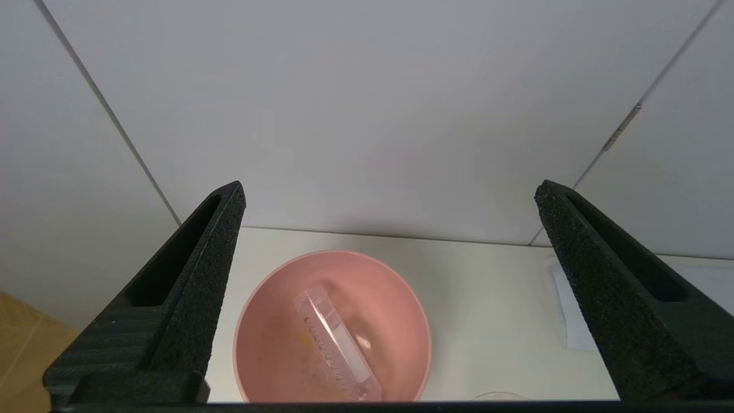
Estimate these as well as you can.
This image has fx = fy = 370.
The segment joining the pink bowl at (390, 309) and the point at (276, 275) has a length of 11 cm.
In this photo, of the point at (553, 34) and the point at (446, 387), the more distant one is the point at (446, 387).
Of the point at (132, 365) and the pink bowl at (390, 309), nearest the camera position is the point at (132, 365).
Measured from the camera, the point at (276, 275) is 31 cm away.
The point at (129, 116) appears at a camera distance of 29 cm.
The z-distance from the camera to the point at (355, 112) is 28 cm.
Along the camera's viewing axis, the point at (561, 164) is 32 cm out.
